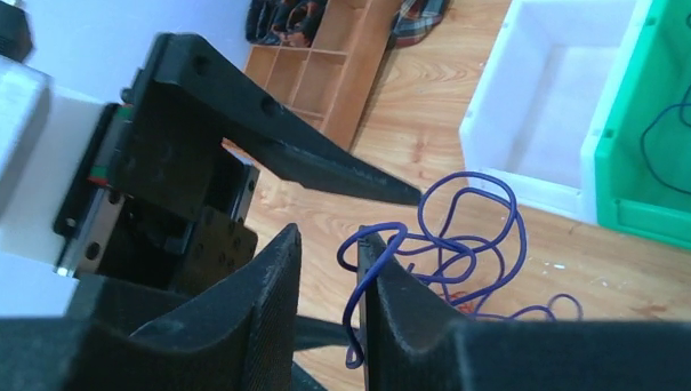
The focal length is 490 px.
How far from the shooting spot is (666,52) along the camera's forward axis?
36.0 cm

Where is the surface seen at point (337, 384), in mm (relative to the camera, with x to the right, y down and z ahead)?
(-8, 203, 538)

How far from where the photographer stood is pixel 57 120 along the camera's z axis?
0.156 meters

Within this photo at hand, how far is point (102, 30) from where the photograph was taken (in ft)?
2.160

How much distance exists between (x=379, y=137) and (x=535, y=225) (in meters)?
0.238

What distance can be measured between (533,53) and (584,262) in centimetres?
20.2

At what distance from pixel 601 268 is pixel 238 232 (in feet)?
0.999

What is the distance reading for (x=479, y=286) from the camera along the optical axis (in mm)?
459

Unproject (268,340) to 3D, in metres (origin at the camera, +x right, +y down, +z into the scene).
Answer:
(-0.013, 0.025, 0.087)

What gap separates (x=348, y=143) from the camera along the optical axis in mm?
636

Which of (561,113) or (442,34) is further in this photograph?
(442,34)

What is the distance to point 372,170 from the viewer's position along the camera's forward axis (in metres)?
0.213

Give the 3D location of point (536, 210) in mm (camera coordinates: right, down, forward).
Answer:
(173, 14, 445)

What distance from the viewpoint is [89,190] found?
167mm

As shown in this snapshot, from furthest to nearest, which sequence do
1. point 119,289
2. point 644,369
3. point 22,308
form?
point 22,308
point 119,289
point 644,369

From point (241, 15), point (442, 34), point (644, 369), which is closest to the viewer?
point (644, 369)

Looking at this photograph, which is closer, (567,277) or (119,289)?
(119,289)

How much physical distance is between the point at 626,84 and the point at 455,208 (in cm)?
20.6

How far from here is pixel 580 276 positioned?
0.401 m

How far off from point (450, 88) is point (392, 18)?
0.448 ft

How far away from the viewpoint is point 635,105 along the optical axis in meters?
0.346

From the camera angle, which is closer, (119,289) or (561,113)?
(119,289)

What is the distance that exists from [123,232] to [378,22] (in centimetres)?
50.8
